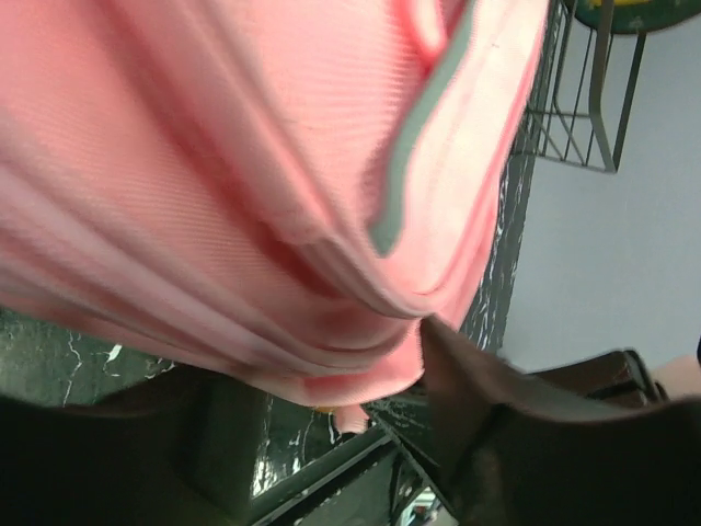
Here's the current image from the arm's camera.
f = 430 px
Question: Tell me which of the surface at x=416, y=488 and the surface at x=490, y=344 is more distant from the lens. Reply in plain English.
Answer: Checking the surface at x=416, y=488 against the surface at x=490, y=344, the farther from the camera turns out to be the surface at x=490, y=344.

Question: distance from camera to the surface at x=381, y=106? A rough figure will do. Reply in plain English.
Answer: The surface at x=381, y=106 is at a depth of 12 centimeters.

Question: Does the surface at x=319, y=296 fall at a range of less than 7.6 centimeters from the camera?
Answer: no

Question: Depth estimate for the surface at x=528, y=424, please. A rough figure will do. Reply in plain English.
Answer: From the viewpoint of this photo, the surface at x=528, y=424 is 6 centimeters away.

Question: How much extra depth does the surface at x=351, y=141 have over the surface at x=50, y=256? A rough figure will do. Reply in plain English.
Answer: The depth of the surface at x=351, y=141 exceeds that of the surface at x=50, y=256 by 4 centimeters.

